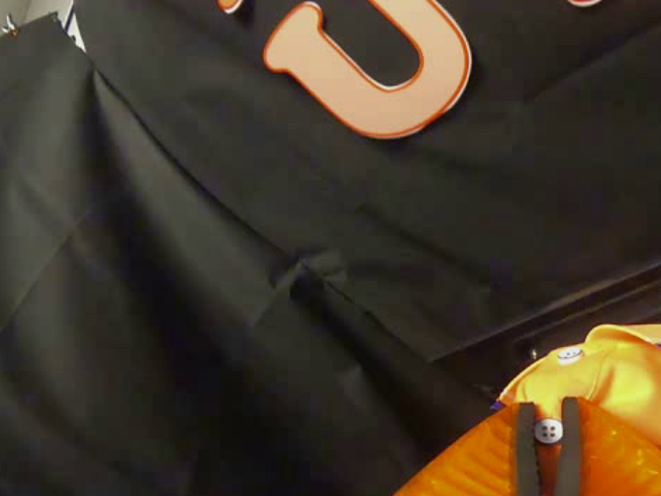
<question>Note to self: check how much farther point [225, 141] is from the camera than point [366, 83]. In cm, please. Just the number.</question>
<answer>23.5</answer>
<question>The booth wall at [170, 302] — depth (cm)? Just the number.</question>
<answer>89.2</answer>
<question>Please tell me whether point [590, 122] or point [329, 79] is farther from the camera.</question>
<answer>point [329, 79]</answer>
